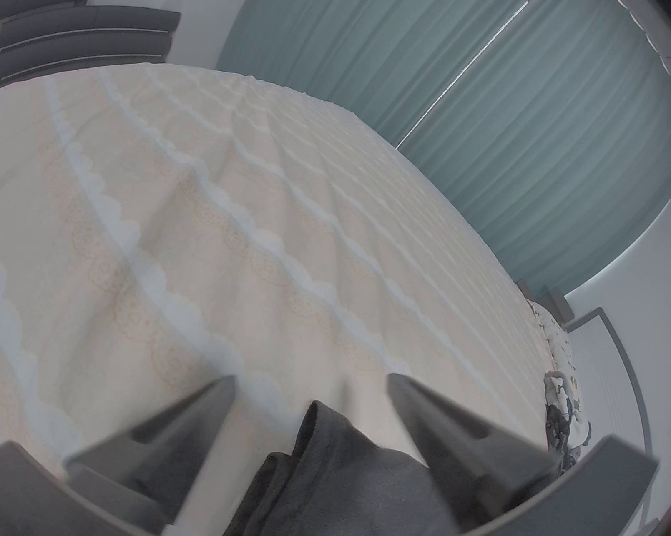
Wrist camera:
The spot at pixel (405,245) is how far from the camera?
Estimated at 0.291 m.
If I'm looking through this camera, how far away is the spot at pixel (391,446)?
0.114 m from the camera.
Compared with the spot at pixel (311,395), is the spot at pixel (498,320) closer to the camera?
No.
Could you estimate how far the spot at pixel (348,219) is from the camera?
Approximately 0.234 m.
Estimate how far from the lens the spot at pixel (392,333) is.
Looks like 0.174 m.
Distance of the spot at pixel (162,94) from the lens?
Around 0.172 m.
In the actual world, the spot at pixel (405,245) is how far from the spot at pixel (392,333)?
I get 0.152 m.
